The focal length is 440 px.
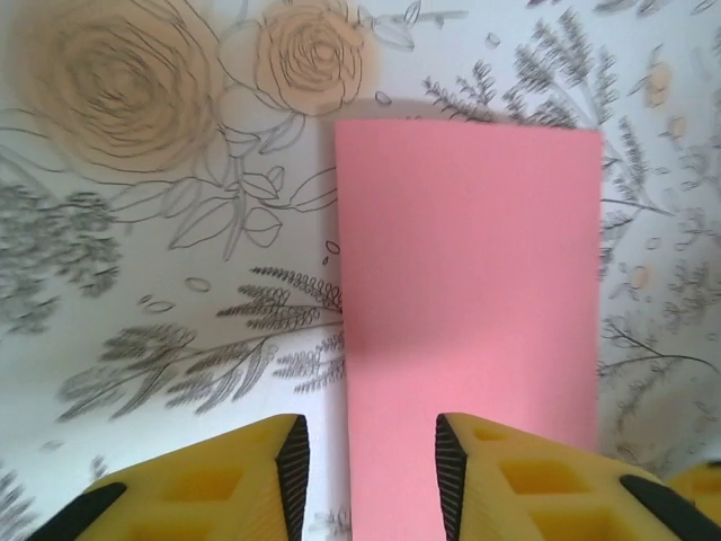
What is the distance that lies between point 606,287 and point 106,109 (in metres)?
0.161

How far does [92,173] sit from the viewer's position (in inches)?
3.66

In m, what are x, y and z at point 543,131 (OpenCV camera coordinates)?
(0.055, -0.043, 0.133)

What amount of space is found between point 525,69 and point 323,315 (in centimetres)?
9.2

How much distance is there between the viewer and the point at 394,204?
118 mm

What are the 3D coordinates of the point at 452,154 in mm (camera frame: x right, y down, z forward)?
(24, -32, 122)

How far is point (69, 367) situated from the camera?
0.099 metres

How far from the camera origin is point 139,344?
0.338 feet

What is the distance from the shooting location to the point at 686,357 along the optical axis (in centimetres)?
18.3

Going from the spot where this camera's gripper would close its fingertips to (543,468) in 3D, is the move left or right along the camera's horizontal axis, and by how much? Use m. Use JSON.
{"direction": "right", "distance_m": 0.027}

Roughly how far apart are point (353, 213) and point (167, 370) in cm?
6.0

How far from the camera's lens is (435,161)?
120 mm

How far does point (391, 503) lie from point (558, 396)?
7.1 cm

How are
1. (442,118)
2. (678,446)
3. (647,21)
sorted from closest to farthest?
1. (442,118)
2. (647,21)
3. (678,446)

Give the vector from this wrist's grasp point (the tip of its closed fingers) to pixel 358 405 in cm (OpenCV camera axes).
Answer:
(-0.3, 0.4, 3.3)

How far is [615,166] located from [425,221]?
3.00 inches

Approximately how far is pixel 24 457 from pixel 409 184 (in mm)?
113

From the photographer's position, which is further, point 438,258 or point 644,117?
point 644,117

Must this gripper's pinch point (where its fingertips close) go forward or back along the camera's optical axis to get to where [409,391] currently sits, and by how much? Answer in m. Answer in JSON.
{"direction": "forward", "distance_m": 0.038}

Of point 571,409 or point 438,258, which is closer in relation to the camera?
point 438,258

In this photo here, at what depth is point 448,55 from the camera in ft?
0.387

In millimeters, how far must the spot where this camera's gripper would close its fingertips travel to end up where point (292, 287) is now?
42

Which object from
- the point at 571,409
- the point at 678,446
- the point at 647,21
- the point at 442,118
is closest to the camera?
the point at 442,118

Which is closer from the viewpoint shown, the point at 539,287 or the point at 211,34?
the point at 211,34

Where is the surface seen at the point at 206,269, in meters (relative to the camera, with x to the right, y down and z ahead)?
(-0.038, 0.000, 0.105)

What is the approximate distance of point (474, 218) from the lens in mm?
128

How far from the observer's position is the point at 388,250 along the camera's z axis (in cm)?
12.0
